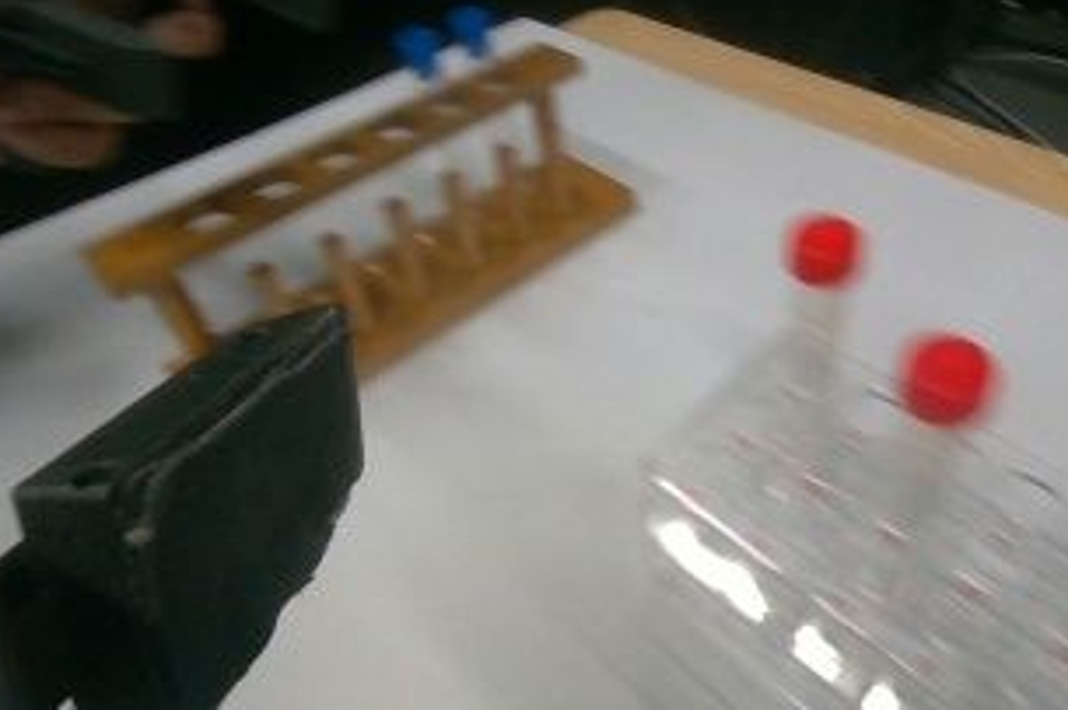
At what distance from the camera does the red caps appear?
Roughly 207 millimeters.
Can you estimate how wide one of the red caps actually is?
19 millimeters, roughly.
